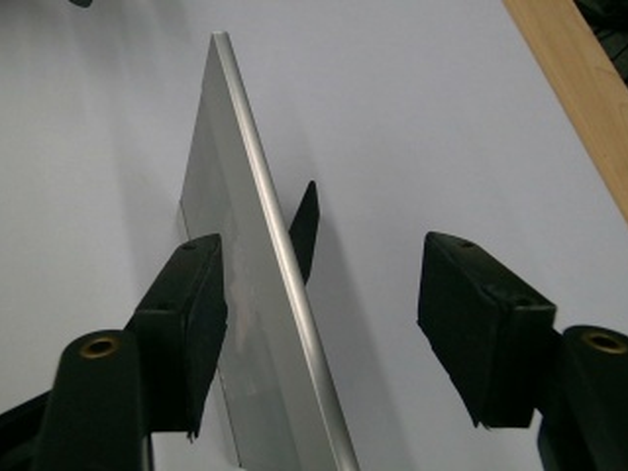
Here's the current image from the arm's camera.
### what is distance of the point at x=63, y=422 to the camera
5.1 cm.

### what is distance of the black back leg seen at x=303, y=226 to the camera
28.3 cm.

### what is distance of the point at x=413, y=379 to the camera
27.5 cm.

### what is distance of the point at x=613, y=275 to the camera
32.4 cm.

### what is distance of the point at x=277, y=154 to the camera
31.2 cm.

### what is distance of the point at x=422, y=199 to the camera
31.9 cm.

